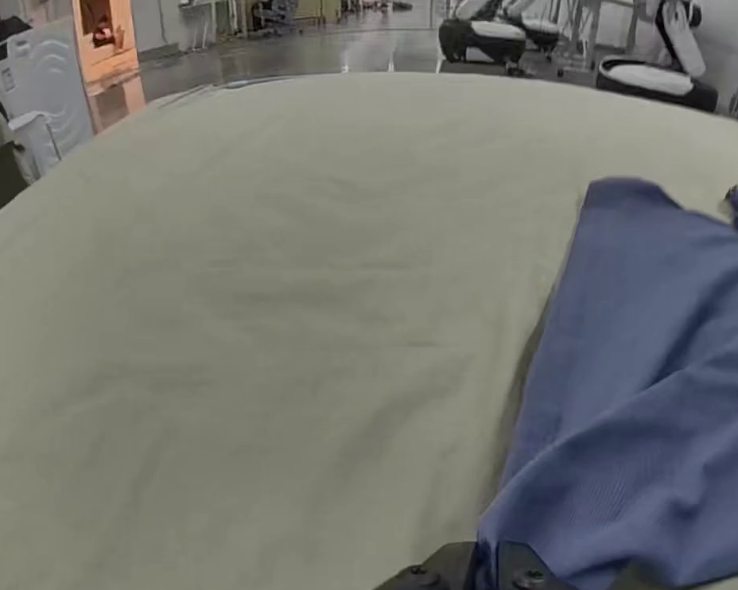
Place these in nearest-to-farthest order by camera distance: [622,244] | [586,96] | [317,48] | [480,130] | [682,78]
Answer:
[622,244] < [480,130] < [586,96] < [682,78] < [317,48]

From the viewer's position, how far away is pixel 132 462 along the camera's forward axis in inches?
8.61

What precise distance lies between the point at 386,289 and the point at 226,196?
248mm

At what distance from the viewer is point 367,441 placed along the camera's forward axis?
0.216m

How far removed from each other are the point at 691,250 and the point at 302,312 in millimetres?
316

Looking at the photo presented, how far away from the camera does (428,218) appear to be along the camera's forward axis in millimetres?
389

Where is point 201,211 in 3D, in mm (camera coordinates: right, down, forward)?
(-172, -85, 445)

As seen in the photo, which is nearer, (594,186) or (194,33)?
(594,186)

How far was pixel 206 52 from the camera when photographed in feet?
18.582

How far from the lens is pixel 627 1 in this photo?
2685 mm

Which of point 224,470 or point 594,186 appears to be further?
point 594,186

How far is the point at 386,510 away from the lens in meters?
0.186

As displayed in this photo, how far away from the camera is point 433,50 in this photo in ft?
13.951

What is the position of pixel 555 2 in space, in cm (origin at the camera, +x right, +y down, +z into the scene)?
(178.0, -328.7, 403.4)

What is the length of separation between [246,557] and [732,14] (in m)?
4.291

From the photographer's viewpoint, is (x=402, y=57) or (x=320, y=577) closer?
(x=320, y=577)

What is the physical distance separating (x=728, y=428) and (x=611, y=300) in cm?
11.8

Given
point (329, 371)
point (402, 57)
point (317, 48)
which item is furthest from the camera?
point (317, 48)

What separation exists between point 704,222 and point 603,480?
1.167ft

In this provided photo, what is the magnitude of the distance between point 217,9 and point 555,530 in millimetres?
7839

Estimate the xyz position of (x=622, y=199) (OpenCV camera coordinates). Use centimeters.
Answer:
(23.8, -9.9, 38.3)

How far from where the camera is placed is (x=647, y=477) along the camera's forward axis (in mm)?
158

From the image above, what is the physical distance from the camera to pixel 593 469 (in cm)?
15.1
